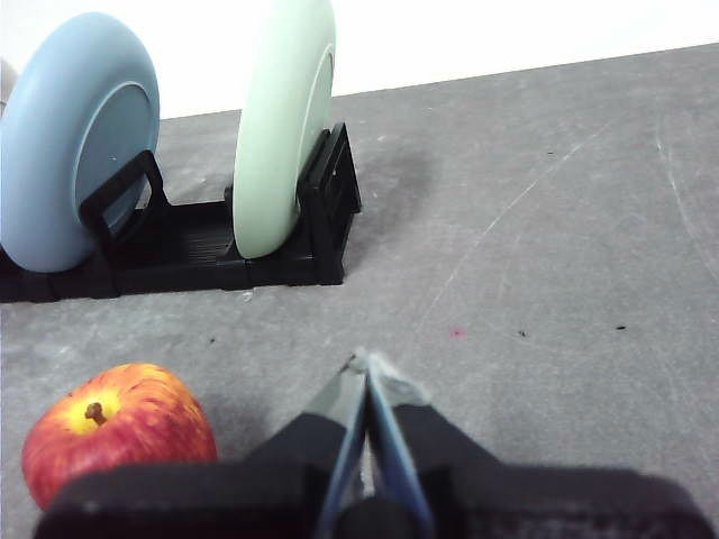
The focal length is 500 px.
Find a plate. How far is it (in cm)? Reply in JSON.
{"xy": [81, 117], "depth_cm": 32.4}
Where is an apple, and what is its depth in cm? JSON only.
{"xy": [133, 414], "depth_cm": 20.1}
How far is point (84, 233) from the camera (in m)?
0.371
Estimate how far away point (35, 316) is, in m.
0.392
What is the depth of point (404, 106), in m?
0.660
